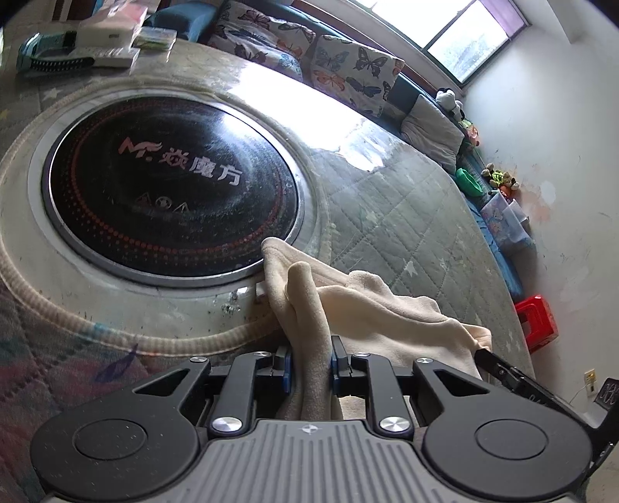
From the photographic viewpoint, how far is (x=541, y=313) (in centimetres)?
129.4

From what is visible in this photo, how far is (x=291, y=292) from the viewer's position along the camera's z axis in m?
0.149

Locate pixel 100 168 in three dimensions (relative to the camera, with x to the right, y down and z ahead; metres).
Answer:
(-0.158, -0.078, 0.160)

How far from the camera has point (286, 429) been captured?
6.3 centimetres

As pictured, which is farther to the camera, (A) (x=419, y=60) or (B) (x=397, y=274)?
(A) (x=419, y=60)

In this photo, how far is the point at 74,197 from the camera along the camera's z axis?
0.457 ft

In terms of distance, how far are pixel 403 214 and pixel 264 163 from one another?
20.0cm

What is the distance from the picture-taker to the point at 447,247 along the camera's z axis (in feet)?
1.313

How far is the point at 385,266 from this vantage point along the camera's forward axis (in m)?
0.281

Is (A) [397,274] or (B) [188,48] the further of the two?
(B) [188,48]

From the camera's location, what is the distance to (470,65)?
6.990 ft

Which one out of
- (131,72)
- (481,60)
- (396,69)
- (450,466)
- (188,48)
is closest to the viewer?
(450,466)

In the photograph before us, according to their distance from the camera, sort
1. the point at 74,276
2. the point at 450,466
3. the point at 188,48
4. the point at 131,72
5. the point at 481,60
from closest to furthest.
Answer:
the point at 450,466
the point at 74,276
the point at 131,72
the point at 188,48
the point at 481,60

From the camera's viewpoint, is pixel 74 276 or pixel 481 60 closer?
pixel 74 276

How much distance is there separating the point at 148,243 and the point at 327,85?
1.762 m

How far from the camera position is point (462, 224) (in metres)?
0.500

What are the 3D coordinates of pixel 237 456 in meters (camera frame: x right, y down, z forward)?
(-0.016, 0.041, 0.053)

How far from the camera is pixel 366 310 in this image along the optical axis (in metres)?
0.185

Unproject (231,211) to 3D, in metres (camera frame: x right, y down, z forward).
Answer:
(-0.061, -0.047, 0.211)

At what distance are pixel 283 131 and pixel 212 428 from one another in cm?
32.7

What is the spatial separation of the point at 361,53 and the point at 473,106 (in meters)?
1.628

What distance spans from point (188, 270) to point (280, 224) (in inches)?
3.58

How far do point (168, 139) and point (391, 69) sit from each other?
6.329ft
